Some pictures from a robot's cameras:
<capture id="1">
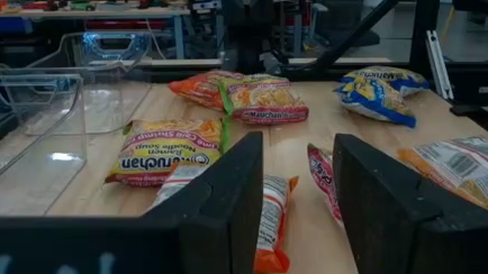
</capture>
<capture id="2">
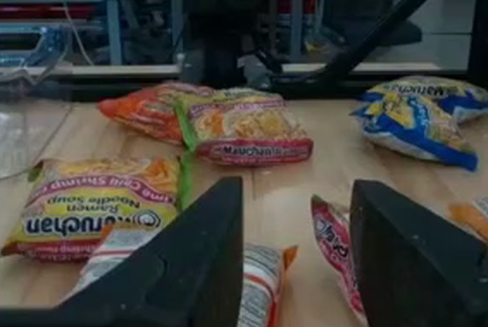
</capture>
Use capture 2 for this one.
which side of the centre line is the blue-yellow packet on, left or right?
Right

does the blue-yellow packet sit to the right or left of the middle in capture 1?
Right

